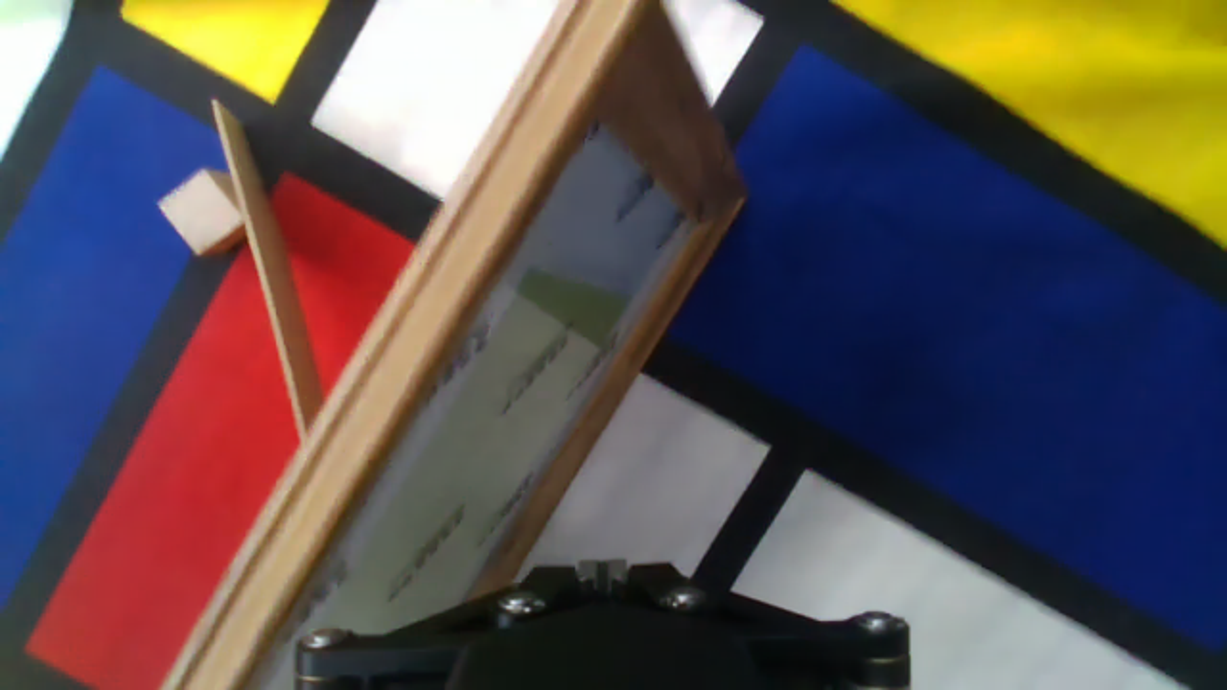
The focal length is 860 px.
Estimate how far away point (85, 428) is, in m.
0.420
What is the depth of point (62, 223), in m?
0.409
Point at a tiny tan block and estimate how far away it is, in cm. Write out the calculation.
Position in the image: (198, 207)
Edges: (186, 182), (233, 245)
Size in the image = √((233 − 186)² + (245 − 182)²) = 79 px
Actual size ≈ 3.4 cm
Distance from the camera = focal length × actual size / size in the image = 860 × 3.4 / 79 = 37.0 cm
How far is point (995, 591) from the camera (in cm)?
43.7
